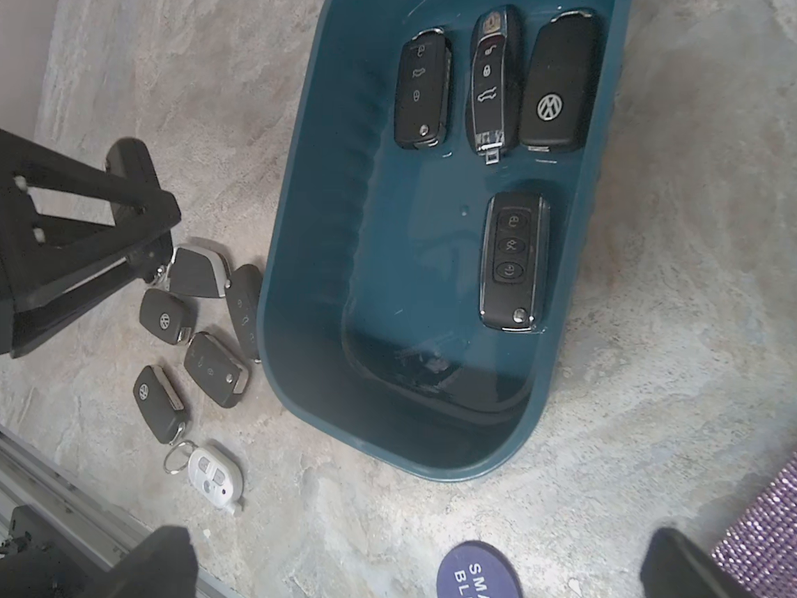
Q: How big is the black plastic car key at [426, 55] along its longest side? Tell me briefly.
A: My estimate is 69 mm.
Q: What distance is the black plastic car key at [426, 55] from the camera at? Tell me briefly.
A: Roughly 284 mm from the viewpoint.
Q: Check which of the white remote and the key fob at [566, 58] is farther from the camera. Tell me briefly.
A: The white remote, it's more distant.
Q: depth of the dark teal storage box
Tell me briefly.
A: It's about 295 mm away.
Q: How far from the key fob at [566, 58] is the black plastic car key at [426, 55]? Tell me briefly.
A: Just about 86 mm.
